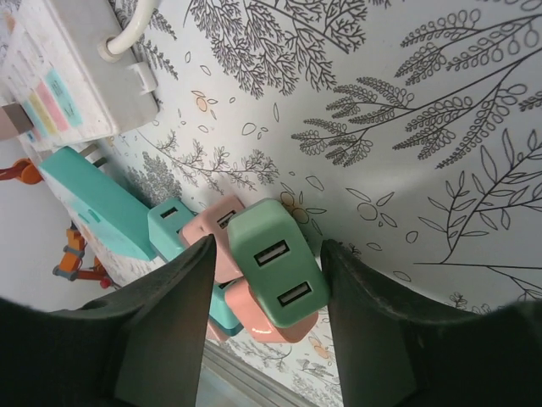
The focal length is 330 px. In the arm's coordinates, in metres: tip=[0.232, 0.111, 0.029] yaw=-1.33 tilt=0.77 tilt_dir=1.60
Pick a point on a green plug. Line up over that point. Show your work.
Green plug: at (276, 270)
Where the gripper would land: (295, 224)
Gap right in the image ≈ 0.015 m, ignoring height (the point only appears left of the landing spot because of the viewpoint)
Gap up in the image ≈ 0.005 m, ignoring height (the point only appears below the landing spot because of the viewpoint)
Image right, in the arm's axes = (cos(yaw), sin(yaw)) = (cos(-1.33), sin(-1.33)) = (0.238, -0.971)
Image up, in the arm's axes = (-sin(yaw), cos(yaw)) = (0.971, 0.238)
Move = gap right × image right + gap up × image up = 0.015 × (0.238, -0.971) + 0.005 × (0.971, 0.238) = (0.008, -0.013) m
Target = tip + move = (0.232, 0.111) + (0.008, -0.013) = (0.240, 0.098) m
Length of the move = √(0.008² + (-0.013)²) = 0.015 m
Lined up before moving (within 0.02 m)? 0.015 < 0.02, so yes
